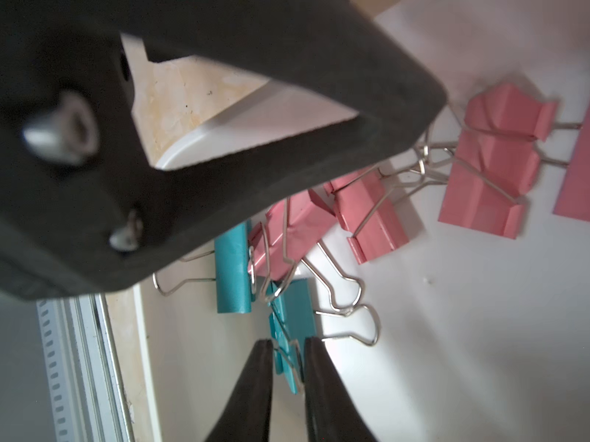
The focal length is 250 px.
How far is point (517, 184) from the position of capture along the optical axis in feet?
0.338

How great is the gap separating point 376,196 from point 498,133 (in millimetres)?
50

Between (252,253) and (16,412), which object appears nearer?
(252,253)

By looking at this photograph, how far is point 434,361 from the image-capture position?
0.396 feet

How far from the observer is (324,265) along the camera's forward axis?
14.3cm

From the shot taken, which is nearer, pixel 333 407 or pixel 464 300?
pixel 333 407

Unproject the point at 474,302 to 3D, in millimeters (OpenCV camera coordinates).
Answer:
(80, 34, 115)

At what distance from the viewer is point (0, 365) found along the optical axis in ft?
1.071

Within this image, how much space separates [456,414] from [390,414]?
29mm

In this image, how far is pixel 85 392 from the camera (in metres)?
0.243

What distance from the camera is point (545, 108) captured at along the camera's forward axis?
10.1 cm

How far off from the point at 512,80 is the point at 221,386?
7.55 inches

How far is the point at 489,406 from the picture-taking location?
112 mm

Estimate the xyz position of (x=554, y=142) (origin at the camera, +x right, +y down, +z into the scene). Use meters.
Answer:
(0.106, -0.030, 0.105)

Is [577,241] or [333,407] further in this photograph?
[577,241]

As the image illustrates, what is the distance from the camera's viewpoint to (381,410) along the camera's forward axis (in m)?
0.131

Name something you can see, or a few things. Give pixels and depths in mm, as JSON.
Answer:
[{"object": "teal clip", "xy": [292, 318], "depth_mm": 134}]

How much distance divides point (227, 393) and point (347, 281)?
0.083 meters
